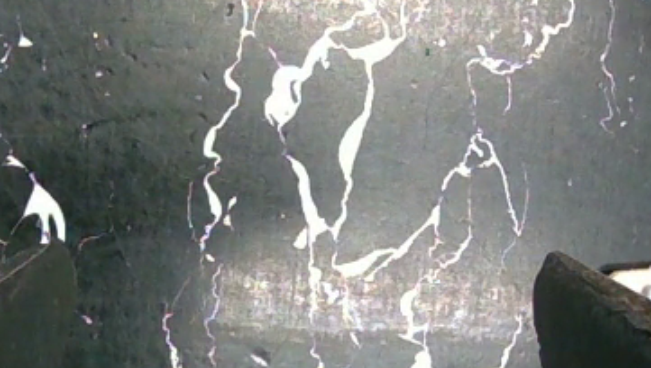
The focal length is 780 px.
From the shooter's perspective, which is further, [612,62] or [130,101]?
[612,62]

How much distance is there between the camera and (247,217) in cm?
26.6

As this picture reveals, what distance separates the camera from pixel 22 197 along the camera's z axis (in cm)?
25.1

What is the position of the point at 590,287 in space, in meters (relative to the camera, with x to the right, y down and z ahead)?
(0.041, 0.016, 0.122)

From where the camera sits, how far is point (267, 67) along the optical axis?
261 mm

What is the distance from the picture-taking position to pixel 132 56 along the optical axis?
0.252 m

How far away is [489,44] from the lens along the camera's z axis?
0.274m

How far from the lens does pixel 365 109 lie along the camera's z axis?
0.268 m

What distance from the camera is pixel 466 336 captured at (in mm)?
285

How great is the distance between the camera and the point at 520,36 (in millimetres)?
275

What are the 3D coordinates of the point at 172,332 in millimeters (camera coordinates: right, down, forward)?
(-52, 51, 266)

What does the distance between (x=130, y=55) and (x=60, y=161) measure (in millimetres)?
42

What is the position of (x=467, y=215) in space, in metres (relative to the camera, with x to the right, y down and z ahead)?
(0.051, 0.011, 0.280)

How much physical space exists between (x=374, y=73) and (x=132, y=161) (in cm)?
8.7

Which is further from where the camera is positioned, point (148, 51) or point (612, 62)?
point (612, 62)

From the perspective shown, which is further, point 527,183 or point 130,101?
point 527,183

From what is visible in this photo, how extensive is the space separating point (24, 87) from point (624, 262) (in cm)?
22.2

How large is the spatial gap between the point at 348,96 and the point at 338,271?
0.200 ft

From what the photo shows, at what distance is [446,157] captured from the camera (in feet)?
0.905

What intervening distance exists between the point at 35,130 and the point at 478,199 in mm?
153

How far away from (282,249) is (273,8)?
8.2cm
